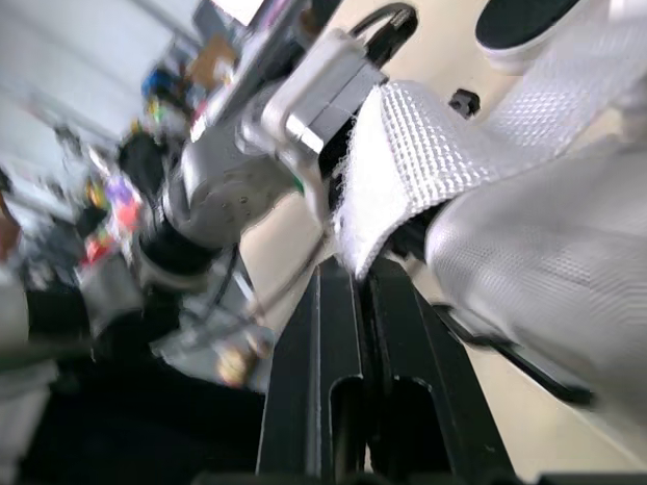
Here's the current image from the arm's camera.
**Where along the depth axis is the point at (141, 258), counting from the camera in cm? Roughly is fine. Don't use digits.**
Twenty-nine centimetres.

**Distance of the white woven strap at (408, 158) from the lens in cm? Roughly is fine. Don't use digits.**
Eight centimetres.

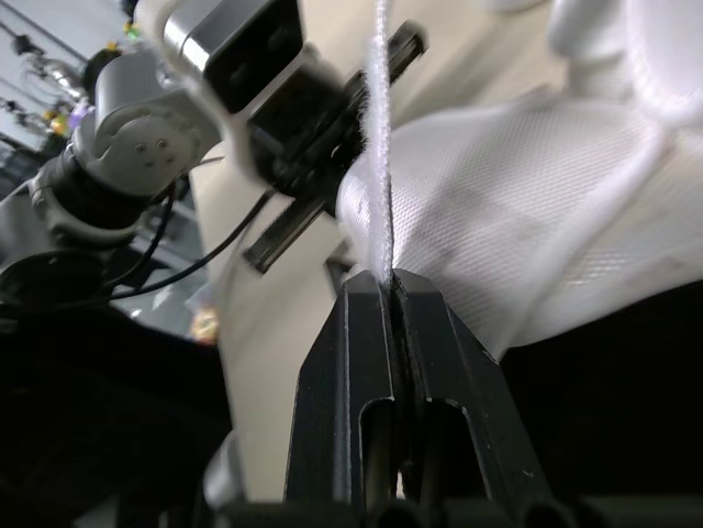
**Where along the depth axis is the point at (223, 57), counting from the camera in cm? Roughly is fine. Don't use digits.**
Fourteen centimetres.

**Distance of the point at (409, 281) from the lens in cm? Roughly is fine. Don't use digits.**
Nine centimetres.

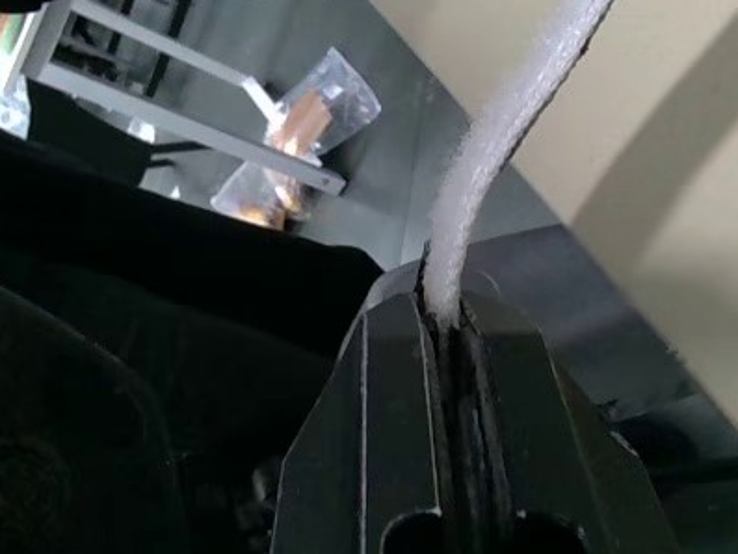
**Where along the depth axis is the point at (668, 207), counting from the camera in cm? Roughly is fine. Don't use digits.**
Thirteen centimetres.

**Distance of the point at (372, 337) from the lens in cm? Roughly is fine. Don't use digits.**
Eight centimetres.

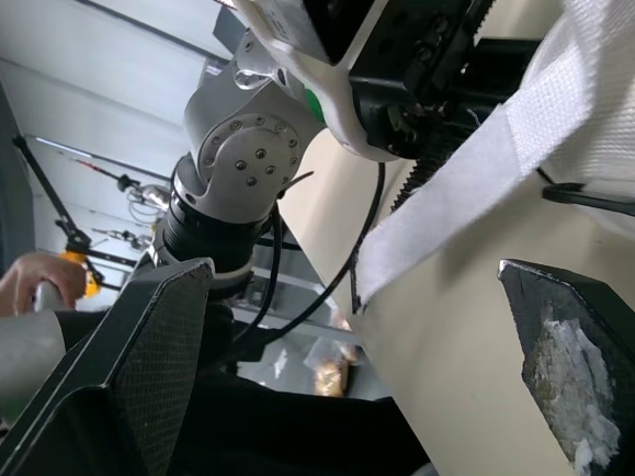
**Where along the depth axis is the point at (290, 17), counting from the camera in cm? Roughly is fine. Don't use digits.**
Twelve centimetres.

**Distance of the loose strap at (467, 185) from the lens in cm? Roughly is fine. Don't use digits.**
Twelve centimetres.

